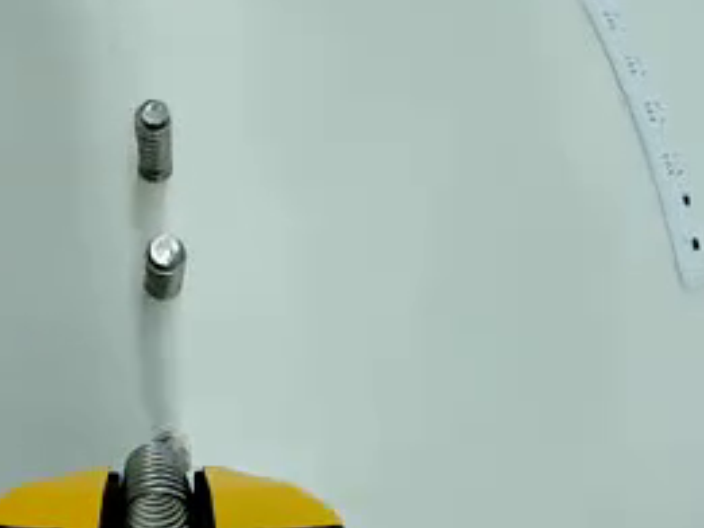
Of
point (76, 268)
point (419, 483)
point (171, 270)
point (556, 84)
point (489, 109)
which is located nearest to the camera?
point (171, 270)

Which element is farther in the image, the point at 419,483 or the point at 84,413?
the point at 419,483

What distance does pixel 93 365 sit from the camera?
23.2cm

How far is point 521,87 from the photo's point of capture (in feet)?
1.169

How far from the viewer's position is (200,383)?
0.246 meters

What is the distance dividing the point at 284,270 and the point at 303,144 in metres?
0.069

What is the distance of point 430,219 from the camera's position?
30.6 centimetres

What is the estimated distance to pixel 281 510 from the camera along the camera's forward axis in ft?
0.314

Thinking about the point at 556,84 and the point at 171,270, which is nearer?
the point at 171,270

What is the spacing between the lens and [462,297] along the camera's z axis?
30.0 cm

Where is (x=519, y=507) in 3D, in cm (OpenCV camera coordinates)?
(9.9, 12.9, 28.2)

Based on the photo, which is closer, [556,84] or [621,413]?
[621,413]

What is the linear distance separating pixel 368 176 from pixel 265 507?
0.733 feet

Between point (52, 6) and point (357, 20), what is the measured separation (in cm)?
18.4

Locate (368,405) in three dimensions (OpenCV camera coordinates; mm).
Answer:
(10, 67, 269)

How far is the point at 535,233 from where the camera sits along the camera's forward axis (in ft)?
1.073

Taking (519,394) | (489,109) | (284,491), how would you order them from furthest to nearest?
(489,109), (519,394), (284,491)

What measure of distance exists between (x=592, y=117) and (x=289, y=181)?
23.1 centimetres

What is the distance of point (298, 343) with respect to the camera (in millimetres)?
266

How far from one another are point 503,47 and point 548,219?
4.75 inches

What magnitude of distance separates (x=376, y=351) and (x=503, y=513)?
116 millimetres

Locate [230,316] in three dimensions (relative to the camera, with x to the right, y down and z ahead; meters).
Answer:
(-0.055, 0.024, 0.258)

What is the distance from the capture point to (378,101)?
316 mm
